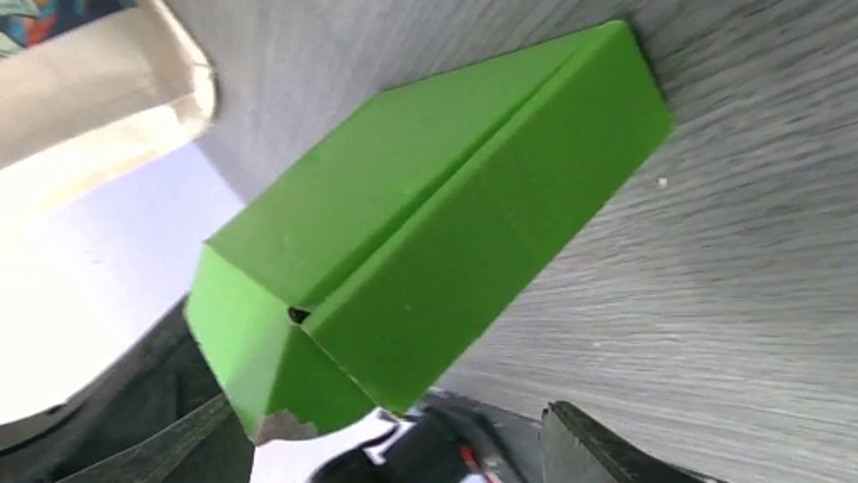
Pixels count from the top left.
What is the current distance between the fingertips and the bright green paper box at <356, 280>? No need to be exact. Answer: 47mm
